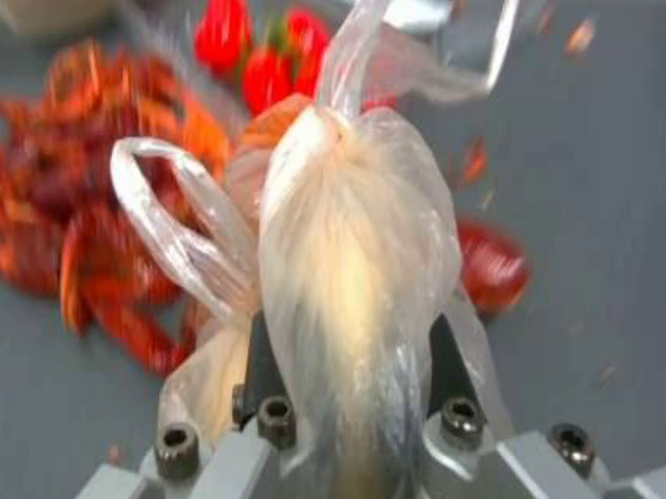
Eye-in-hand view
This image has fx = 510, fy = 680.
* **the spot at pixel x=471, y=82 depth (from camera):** 29.9 cm
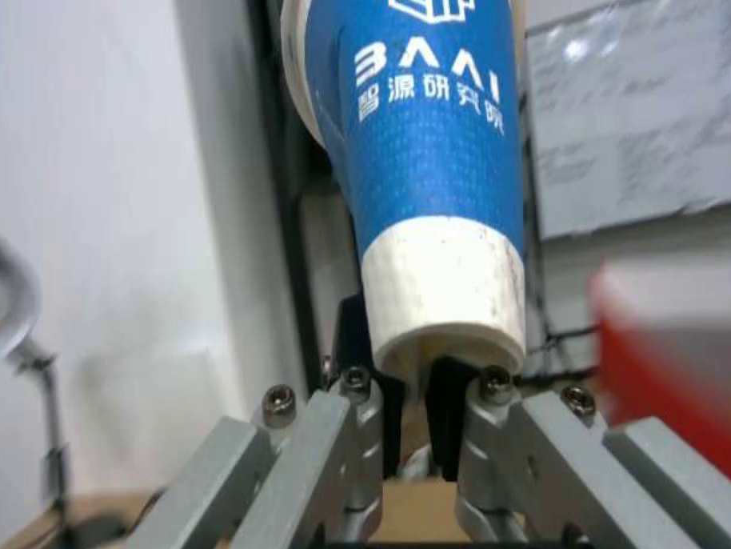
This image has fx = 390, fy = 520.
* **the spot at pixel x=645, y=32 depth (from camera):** 193.2 cm
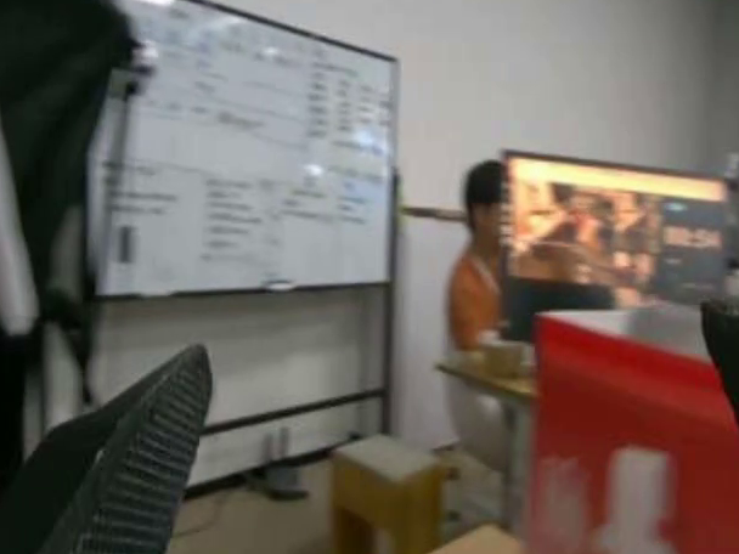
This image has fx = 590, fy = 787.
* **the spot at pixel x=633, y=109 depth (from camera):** 493.2 cm
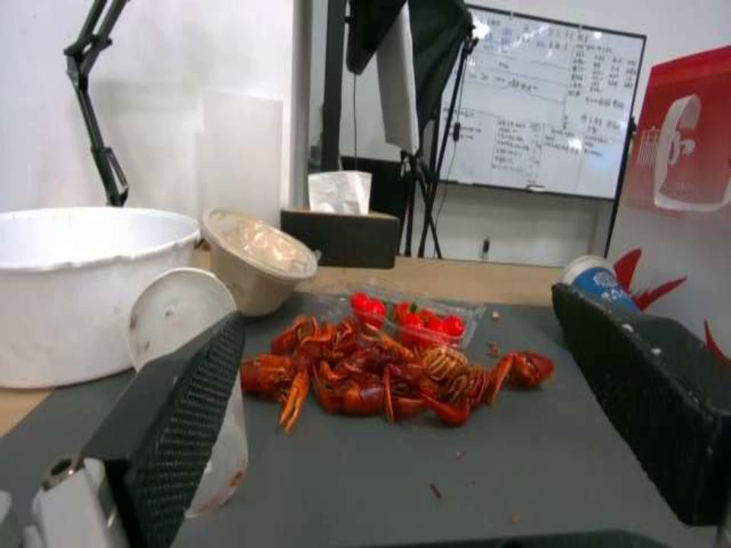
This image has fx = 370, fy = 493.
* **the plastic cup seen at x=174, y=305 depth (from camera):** 28.4 cm
